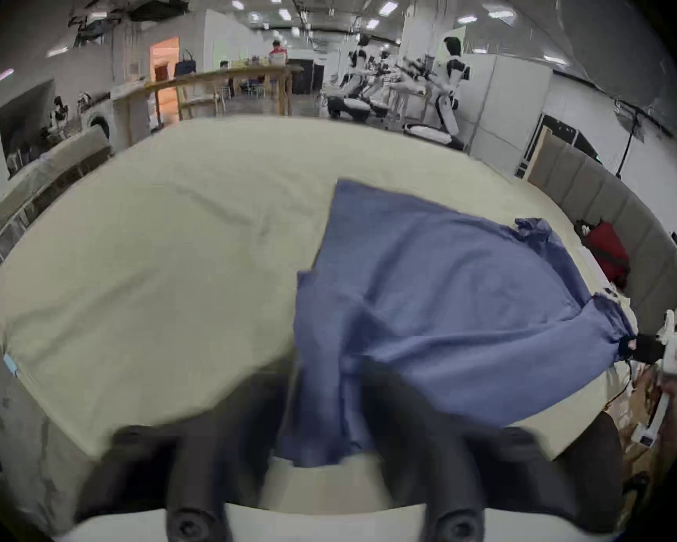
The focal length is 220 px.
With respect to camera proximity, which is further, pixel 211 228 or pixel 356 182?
pixel 356 182

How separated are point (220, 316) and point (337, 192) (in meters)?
0.278

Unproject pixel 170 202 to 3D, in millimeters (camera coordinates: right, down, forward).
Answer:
(-296, -119, 306)

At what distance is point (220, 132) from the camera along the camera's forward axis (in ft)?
2.045

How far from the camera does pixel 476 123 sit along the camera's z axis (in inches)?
94.65

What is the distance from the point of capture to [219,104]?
2.037m

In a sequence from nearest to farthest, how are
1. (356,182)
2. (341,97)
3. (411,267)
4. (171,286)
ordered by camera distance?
(171,286), (411,267), (356,182), (341,97)

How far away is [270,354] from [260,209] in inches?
8.74

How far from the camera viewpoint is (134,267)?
0.682ft

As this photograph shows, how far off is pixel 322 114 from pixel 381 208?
4009mm

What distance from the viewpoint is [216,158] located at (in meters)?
0.447

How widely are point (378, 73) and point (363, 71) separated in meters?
0.277

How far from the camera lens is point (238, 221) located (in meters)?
0.291

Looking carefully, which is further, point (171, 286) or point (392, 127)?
point (392, 127)

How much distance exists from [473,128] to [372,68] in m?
1.798

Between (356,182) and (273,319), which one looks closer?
(273,319)

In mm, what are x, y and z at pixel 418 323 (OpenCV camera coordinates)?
(80, 53, 212)

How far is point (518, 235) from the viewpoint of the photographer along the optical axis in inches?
15.00

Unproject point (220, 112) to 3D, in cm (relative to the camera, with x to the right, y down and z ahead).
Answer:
(-153.3, -208.8, 215.0)

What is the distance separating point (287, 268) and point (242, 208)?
147mm

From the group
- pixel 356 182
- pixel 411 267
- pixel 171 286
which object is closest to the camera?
pixel 171 286

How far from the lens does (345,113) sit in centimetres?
299.0

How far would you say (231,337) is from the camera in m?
0.184
